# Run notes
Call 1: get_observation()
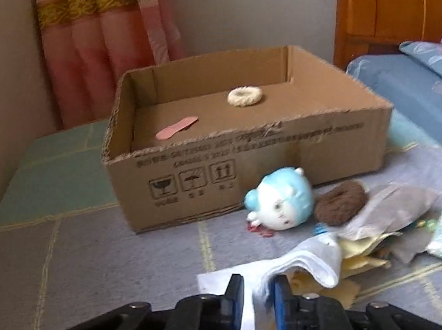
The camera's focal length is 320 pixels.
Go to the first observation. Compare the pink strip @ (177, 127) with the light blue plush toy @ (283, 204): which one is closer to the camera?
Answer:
the light blue plush toy
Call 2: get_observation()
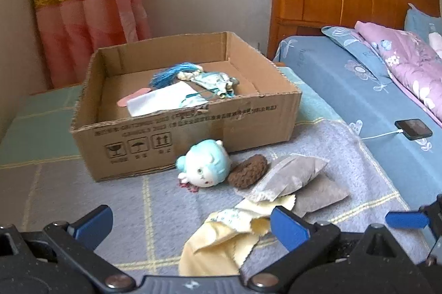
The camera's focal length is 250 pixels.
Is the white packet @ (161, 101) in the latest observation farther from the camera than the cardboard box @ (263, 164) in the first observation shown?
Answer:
yes
